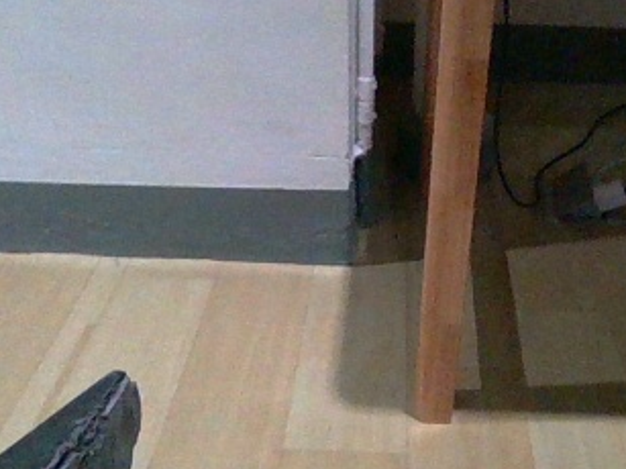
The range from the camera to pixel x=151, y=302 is 982 millimetres.
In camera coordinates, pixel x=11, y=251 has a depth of 1042 millimetres.
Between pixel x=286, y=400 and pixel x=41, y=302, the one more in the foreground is pixel x=286, y=400.
